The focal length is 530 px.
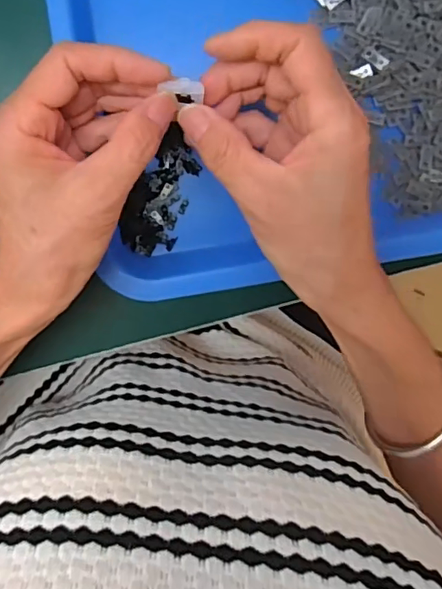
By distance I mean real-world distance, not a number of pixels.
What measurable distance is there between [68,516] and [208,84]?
19.3 centimetres

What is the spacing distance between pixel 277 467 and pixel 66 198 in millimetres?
152

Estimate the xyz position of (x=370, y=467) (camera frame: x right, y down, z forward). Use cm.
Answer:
(6.9, 7.7, 28.3)

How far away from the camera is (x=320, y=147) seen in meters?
0.215

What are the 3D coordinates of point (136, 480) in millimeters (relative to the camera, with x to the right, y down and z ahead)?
(-38, 76, 246)

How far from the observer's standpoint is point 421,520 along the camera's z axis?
27.5 centimetres

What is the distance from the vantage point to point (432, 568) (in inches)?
9.86

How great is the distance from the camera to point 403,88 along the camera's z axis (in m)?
0.309

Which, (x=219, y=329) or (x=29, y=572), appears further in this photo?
(x=219, y=329)

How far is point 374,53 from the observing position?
11.91 inches

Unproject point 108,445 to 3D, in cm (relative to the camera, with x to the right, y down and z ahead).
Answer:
(-5.3, 6.5, 25.6)

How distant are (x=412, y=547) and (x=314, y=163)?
162 mm

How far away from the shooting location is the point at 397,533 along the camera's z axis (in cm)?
25.2

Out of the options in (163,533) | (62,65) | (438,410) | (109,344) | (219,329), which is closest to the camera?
(62,65)

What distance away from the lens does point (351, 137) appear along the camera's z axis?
21.2 cm

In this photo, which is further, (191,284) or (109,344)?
(109,344)

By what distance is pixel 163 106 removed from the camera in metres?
0.224

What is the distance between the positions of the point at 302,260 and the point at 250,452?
0.095m

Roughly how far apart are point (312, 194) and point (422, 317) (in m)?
0.994

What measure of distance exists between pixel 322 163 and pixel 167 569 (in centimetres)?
16.6

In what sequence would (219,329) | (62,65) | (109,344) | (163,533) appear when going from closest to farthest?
(62,65), (163,533), (109,344), (219,329)

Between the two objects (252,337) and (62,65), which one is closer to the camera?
(62,65)

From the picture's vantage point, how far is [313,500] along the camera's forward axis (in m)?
0.249
